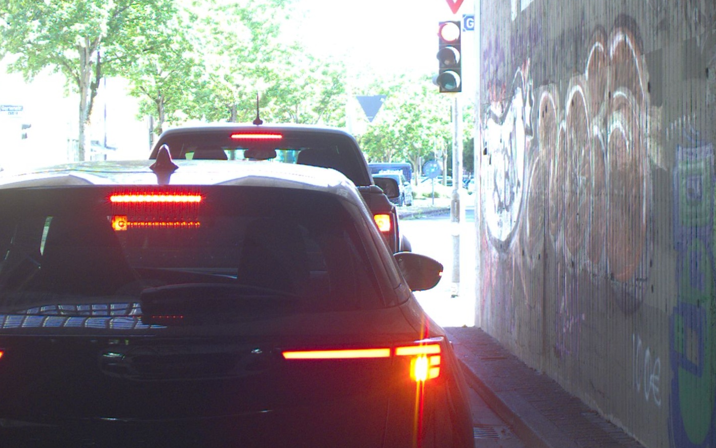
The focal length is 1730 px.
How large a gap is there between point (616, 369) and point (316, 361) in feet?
18.9

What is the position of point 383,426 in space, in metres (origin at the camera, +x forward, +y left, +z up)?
(4.33, -0.06, -0.50)

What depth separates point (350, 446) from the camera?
4.54 m

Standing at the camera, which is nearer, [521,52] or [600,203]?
[600,203]

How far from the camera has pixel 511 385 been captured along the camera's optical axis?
11783 mm

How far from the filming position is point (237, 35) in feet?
222

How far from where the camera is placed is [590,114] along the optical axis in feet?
35.3

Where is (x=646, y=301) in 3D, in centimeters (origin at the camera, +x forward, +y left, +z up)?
(910, -151, -40)

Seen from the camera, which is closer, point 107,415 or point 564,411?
point 107,415

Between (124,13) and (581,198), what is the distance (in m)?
44.1

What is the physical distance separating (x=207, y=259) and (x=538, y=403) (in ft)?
21.2

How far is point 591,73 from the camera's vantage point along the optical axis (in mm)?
10683

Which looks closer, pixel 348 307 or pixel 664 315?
pixel 348 307

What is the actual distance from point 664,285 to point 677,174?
64 centimetres

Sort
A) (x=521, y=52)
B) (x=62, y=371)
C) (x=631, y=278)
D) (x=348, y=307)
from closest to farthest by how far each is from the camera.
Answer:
(x=62, y=371) < (x=348, y=307) < (x=631, y=278) < (x=521, y=52)

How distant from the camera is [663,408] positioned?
28.4 ft

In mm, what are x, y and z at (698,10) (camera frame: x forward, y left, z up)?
(7917, -1549, 962)

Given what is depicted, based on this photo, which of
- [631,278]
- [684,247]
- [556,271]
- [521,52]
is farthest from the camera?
[521,52]

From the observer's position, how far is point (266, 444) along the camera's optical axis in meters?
4.43

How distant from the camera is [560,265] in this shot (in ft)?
39.1

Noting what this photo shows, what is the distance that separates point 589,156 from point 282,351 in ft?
22.3

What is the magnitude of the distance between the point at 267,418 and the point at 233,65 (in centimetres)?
6315

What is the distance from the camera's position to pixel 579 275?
11.1 metres
